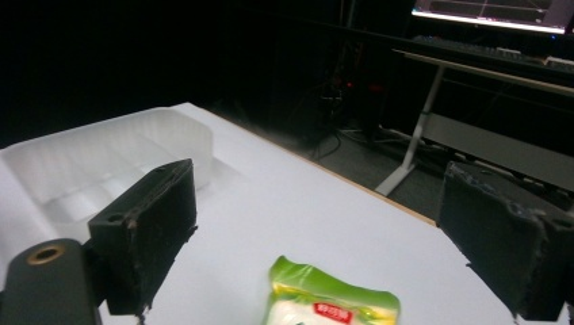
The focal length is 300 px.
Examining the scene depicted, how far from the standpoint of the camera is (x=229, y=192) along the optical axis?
1.568 ft

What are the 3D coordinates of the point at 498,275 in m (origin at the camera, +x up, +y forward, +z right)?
(-0.028, 0.072, 0.052)

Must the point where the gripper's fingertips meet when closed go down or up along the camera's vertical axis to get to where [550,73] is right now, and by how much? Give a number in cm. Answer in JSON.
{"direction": "up", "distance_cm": 25.3}

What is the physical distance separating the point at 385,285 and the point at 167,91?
1373 mm

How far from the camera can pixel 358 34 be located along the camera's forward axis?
1.103 metres

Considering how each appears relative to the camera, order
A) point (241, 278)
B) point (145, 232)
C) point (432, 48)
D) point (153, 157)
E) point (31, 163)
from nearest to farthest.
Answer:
point (145, 232), point (241, 278), point (31, 163), point (153, 157), point (432, 48)

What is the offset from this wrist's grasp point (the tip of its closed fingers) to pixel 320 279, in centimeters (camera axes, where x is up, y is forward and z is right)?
(-12.8, 22.5, 3.0)

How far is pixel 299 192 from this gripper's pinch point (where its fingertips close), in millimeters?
388

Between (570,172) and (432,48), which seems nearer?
(432,48)

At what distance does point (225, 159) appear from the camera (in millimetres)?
558

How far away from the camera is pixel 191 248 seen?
0.376m

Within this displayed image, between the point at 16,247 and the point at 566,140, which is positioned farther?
the point at 566,140

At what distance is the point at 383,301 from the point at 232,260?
18.6 centimetres

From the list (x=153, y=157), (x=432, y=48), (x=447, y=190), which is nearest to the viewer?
(x=447, y=190)

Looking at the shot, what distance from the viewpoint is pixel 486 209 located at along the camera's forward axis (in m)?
0.074

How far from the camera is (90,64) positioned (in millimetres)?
1113

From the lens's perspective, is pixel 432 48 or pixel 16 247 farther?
pixel 432 48

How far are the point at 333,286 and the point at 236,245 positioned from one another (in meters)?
0.134

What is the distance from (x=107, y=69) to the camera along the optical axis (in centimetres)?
117.3

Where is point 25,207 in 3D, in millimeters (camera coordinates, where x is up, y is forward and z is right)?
(-63, 405, -362)

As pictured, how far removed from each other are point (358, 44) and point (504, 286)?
6.840ft

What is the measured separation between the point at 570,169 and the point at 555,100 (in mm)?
356

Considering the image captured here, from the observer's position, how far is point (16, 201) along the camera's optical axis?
0.413 m

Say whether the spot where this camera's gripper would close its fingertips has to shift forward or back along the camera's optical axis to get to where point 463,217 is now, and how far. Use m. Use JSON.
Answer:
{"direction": "back", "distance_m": 0.030}

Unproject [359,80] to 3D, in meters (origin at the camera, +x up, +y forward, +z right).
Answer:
(0.568, 2.048, 0.508)

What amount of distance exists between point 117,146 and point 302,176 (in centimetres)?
31.2

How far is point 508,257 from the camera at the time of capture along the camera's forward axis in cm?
6.8
